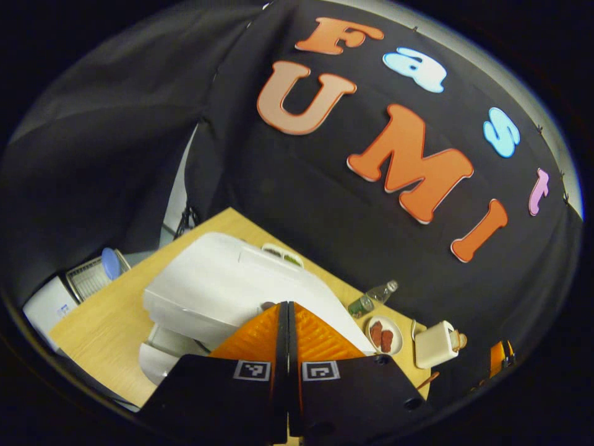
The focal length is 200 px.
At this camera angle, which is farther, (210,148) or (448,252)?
(210,148)

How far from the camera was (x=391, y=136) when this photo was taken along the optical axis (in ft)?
1.521

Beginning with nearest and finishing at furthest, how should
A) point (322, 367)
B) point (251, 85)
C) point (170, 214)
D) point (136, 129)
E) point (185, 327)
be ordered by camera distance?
point (322, 367), point (185, 327), point (136, 129), point (251, 85), point (170, 214)

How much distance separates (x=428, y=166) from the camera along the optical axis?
0.466 meters

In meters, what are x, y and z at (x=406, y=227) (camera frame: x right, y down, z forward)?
(0.354, 0.014, 0.568)

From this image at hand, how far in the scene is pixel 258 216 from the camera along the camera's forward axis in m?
0.710

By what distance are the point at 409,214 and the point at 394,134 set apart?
0.913 feet

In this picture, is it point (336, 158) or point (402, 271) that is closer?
point (336, 158)

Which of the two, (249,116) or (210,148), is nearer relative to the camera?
(249,116)

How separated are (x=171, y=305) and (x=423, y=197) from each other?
64.2cm

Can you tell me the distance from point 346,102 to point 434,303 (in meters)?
0.946

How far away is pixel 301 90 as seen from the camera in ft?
1.713

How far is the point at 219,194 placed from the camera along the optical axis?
84.0 cm

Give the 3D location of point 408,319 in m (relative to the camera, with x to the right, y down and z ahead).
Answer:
(0.524, 0.497, 0.705)

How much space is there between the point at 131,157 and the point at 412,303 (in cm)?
127.4

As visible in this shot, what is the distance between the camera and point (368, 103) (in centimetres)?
45.7

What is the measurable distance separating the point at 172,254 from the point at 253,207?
1.147 feet

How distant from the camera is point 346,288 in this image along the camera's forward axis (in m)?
0.674

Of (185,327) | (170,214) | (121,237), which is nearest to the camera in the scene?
(185,327)

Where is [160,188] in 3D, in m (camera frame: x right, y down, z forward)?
(-0.641, -0.191, 0.761)

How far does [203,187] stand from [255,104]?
48.1 centimetres

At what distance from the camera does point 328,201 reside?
1.968ft

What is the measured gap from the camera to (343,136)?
52.1cm
